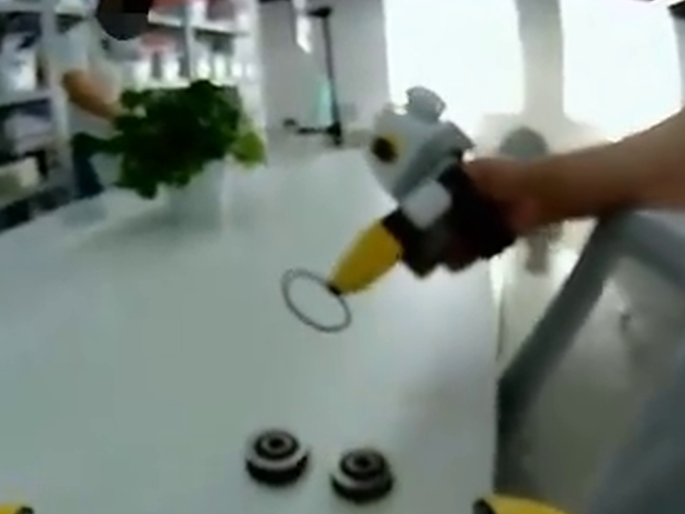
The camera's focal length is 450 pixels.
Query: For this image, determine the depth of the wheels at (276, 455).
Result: Roughly 11.2 in.
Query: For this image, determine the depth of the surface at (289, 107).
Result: Roughly 202.0 in.
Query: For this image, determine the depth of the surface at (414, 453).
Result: Roughly 12.3 in.
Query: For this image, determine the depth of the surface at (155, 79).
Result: Roughly 128.4 in.
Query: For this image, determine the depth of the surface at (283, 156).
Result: Roughly 76.8 in.
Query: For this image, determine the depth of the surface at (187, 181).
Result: Roughly 34.6 in.
